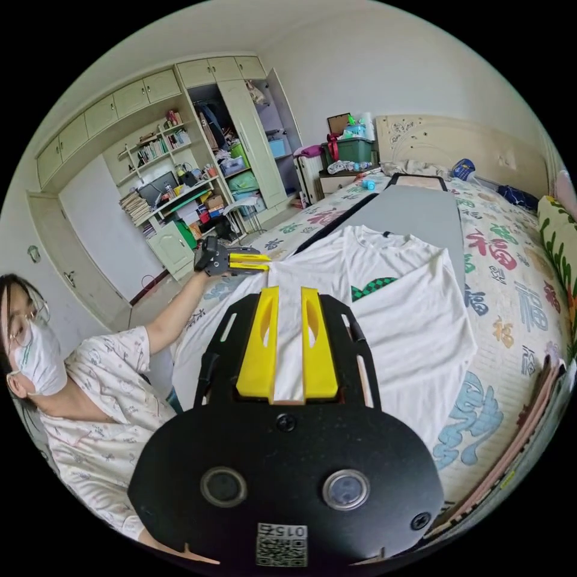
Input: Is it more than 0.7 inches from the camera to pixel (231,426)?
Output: Yep
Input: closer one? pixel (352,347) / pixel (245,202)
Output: Pixel (352,347)
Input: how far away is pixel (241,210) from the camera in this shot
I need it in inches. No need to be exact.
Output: Roughly 98 inches
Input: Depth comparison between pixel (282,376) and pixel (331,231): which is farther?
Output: Pixel (331,231)
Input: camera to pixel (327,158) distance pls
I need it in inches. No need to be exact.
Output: Roughly 72 inches
